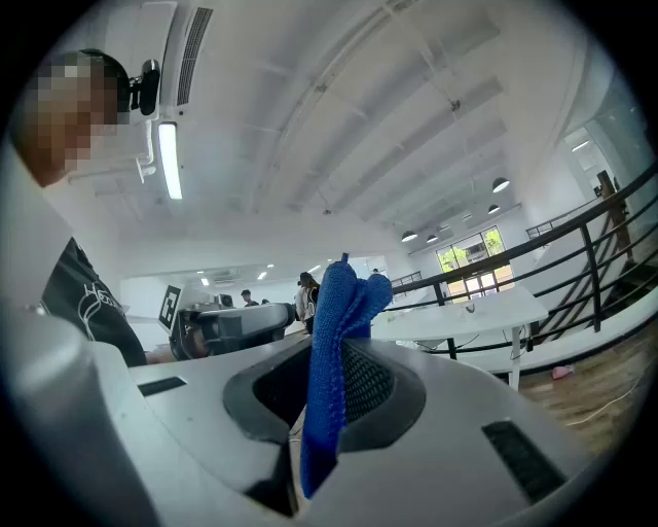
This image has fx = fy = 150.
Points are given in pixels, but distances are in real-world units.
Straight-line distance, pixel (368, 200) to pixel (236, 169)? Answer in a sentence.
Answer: In the real scene, pixel (368, 200) and pixel (236, 169) are separated by 160.9 in, point to point.
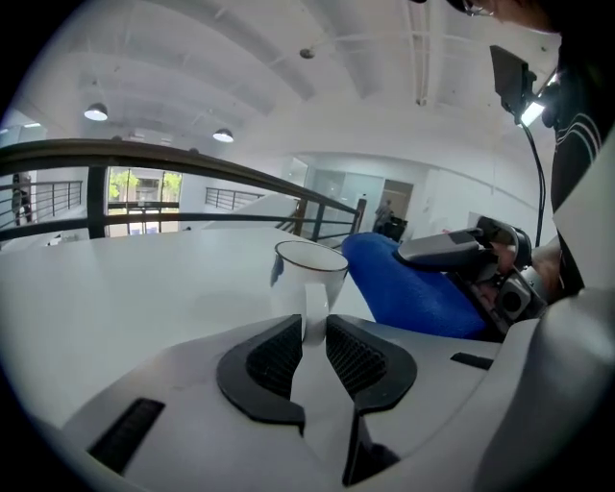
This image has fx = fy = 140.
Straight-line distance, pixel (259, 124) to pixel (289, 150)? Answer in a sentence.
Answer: In the real scene, pixel (259, 124) and pixel (289, 150) are separated by 76.0 in, point to point.
